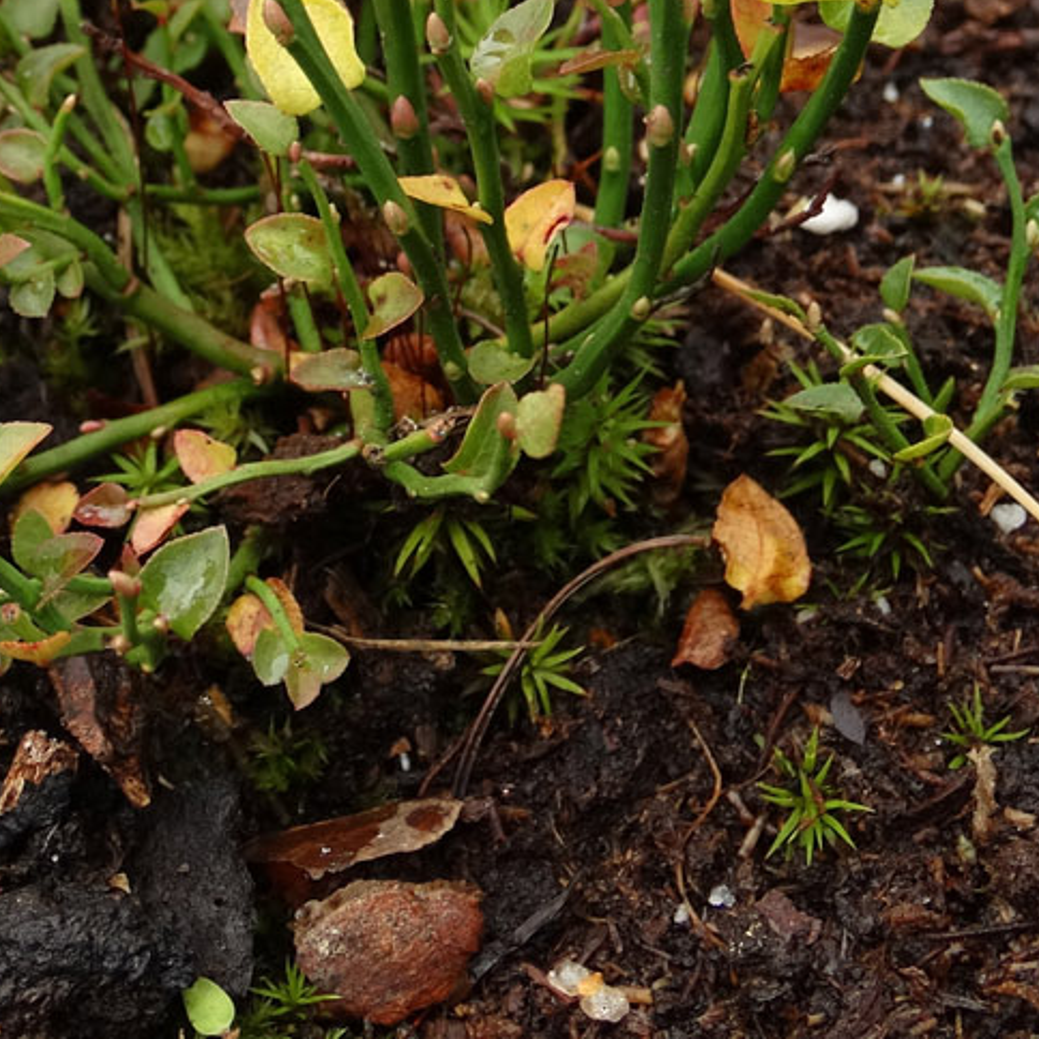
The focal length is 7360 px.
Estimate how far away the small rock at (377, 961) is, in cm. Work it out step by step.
Endpoints: (294, 942), (480, 942)
Physical span ≈ 2.1 cm
Span in pixels = 480 − 294 = 186 px
Depth = focal length × physical span ÷ span in pixels = 7360 × 2.1 ÷ 186 = 83.1 cm
